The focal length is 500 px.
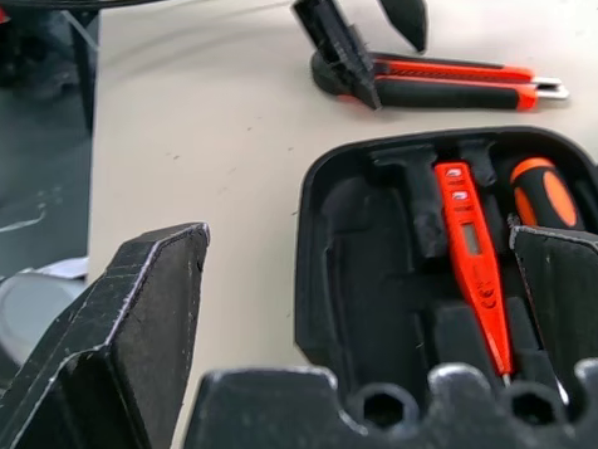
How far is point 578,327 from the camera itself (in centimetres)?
7.7

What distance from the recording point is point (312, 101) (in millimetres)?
311

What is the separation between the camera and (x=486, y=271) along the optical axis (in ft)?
0.687

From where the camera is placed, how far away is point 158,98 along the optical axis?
0.327 meters

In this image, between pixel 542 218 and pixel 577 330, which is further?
pixel 542 218

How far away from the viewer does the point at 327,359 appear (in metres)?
0.189

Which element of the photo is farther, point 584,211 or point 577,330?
point 584,211

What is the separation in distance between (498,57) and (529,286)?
0.273m

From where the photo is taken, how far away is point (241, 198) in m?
0.273

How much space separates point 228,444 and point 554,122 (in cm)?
29.9

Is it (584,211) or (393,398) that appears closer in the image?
(393,398)

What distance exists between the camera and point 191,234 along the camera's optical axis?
0.317 feet

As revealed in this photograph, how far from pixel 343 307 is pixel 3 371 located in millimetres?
277

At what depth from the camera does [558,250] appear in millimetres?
81

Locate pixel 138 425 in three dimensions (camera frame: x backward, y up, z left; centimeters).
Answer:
(-6.5, -2.6, 2.0)

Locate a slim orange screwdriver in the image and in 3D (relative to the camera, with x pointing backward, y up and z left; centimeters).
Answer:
(471,255), at (-21.4, -1.4, -7.6)

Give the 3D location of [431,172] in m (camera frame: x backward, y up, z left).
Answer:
(-0.241, 0.026, -0.065)

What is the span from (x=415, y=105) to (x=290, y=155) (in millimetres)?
82
